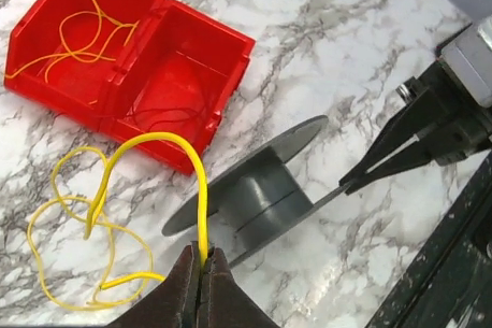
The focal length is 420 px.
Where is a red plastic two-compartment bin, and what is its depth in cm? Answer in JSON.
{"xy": [167, 74], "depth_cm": 56.0}
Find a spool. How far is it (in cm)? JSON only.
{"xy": [257, 195], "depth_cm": 37.9}
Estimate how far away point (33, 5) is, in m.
0.465
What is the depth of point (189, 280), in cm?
11.1
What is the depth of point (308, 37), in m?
0.632
